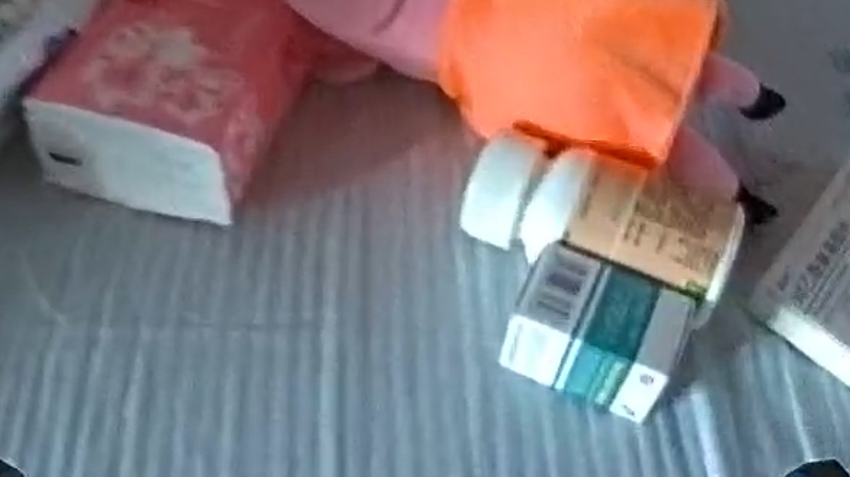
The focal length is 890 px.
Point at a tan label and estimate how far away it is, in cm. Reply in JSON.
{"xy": [635, 220], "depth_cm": 31.3}
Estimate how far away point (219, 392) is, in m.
0.31
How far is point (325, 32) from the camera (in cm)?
37.1
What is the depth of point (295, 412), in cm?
30.6
